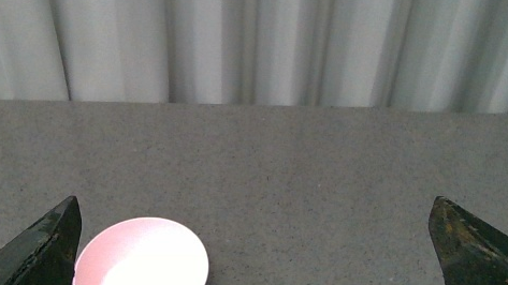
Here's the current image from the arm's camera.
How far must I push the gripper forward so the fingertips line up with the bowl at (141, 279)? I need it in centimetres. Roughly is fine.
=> That'd be 21 centimetres.
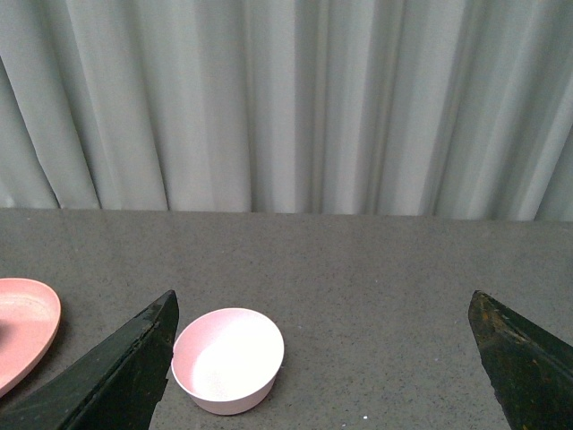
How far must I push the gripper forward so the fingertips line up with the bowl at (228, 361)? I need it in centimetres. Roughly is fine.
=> That'd be 21 centimetres.
